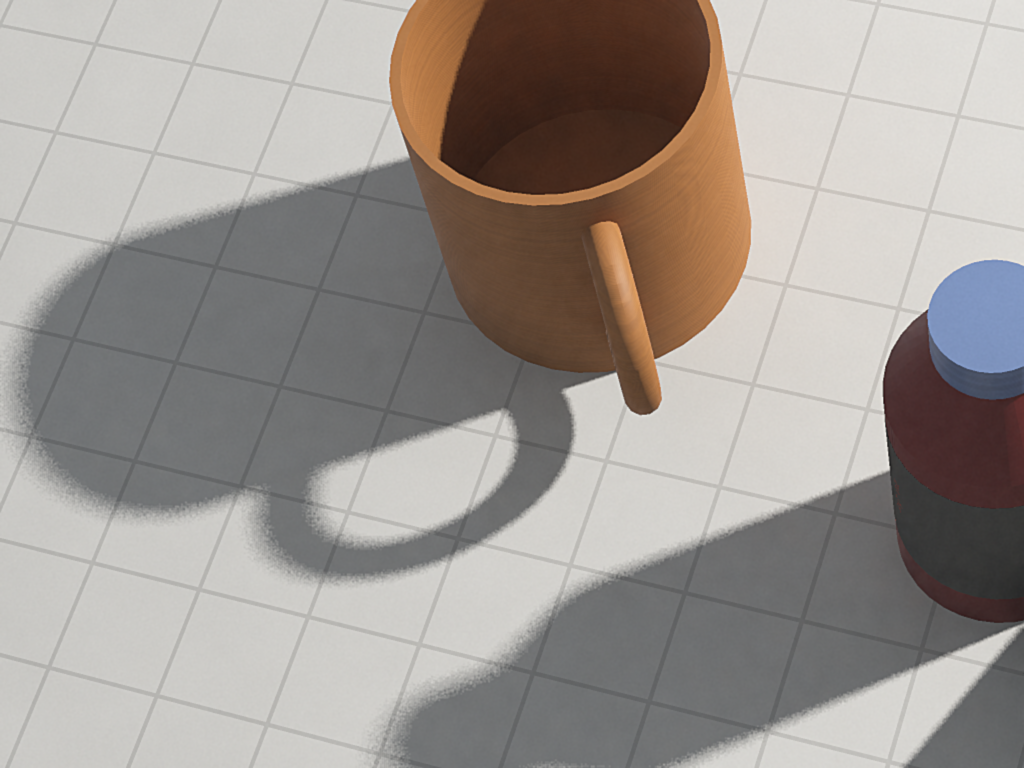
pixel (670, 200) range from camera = 81.1 centimeters
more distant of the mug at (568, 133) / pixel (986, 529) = The mug at (568, 133)
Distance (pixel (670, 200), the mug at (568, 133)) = 10.0 centimeters
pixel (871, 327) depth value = 86.6 centimeters
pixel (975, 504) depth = 76.0 centimeters
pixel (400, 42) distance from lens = 82.5 centimeters
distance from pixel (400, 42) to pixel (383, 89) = 10.2 centimeters
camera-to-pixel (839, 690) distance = 81.7 centimeters
